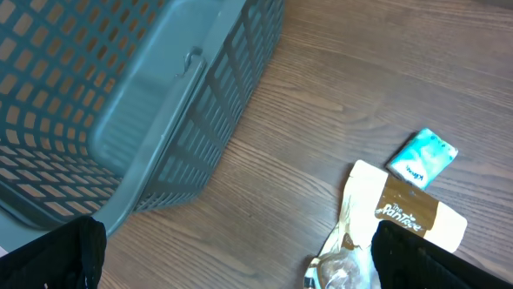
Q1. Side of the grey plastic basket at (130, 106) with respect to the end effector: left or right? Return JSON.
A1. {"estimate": "left"}

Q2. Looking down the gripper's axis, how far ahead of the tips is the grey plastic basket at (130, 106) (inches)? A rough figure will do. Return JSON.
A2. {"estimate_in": 16}

